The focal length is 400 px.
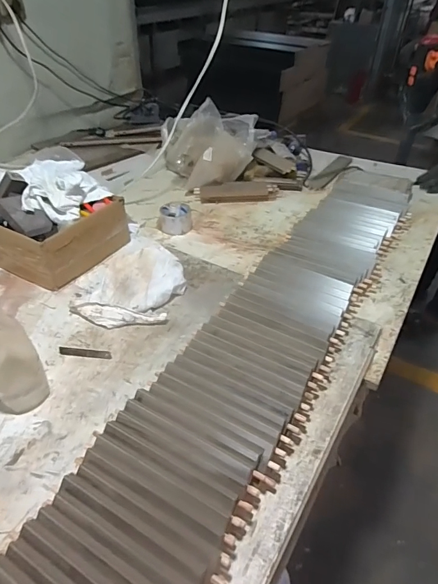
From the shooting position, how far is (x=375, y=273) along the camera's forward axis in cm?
90.5

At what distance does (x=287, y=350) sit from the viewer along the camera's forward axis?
665mm

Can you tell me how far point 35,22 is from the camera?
1.36m

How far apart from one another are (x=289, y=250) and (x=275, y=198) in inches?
14.95

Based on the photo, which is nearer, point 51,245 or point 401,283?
point 51,245

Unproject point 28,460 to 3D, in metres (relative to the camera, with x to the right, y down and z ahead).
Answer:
(-0.277, 0.245, 0.577)

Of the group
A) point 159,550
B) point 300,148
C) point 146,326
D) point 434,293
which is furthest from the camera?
point 434,293

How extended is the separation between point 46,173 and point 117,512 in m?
0.77

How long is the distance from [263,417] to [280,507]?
0.12m

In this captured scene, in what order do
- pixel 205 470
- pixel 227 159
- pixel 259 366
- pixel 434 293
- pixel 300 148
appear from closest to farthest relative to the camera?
pixel 205 470 < pixel 259 366 < pixel 227 159 < pixel 300 148 < pixel 434 293

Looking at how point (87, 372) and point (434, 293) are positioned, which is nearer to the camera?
point (87, 372)

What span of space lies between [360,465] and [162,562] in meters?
1.16

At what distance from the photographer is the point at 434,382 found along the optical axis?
72.27 inches

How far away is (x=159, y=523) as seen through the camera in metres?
0.46

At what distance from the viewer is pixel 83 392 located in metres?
0.67

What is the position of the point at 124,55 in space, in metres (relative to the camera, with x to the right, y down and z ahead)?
(-0.394, -0.992, 1.662)

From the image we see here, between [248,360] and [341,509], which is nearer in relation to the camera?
[248,360]

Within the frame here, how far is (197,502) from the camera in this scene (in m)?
0.47

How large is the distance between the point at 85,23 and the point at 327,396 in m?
1.59

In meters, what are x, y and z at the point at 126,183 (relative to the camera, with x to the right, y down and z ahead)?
(-0.310, -0.362, 1.322)

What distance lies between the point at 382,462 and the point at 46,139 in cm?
166.9

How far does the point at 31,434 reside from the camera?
60.9 cm

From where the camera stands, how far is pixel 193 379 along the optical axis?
62.3cm
